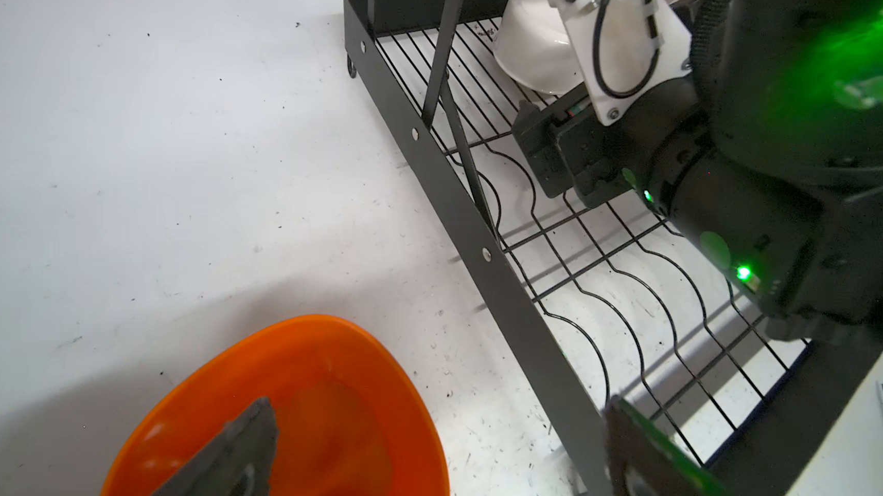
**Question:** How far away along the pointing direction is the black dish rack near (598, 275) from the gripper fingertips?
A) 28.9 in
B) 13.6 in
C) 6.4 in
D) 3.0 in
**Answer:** C) 6.4 in

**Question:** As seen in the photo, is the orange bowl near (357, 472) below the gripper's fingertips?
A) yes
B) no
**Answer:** A) yes

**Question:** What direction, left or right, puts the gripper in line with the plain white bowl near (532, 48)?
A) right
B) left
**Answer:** A) right

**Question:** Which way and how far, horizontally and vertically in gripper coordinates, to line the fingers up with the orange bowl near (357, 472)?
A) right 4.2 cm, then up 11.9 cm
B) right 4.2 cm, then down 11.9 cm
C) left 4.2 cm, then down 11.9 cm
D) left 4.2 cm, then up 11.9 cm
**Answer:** C) left 4.2 cm, then down 11.9 cm

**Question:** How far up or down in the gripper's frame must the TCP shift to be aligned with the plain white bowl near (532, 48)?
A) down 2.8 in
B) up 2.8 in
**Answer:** B) up 2.8 in

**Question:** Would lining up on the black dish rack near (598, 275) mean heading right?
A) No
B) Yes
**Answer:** B) Yes

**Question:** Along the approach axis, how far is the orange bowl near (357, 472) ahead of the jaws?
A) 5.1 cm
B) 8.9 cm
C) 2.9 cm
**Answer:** A) 5.1 cm

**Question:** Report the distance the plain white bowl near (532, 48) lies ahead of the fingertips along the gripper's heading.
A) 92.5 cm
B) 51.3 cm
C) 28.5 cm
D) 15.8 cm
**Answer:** C) 28.5 cm

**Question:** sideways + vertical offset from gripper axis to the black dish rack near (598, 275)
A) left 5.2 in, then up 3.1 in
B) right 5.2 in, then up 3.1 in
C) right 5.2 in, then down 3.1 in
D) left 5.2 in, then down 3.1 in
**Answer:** C) right 5.2 in, then down 3.1 in

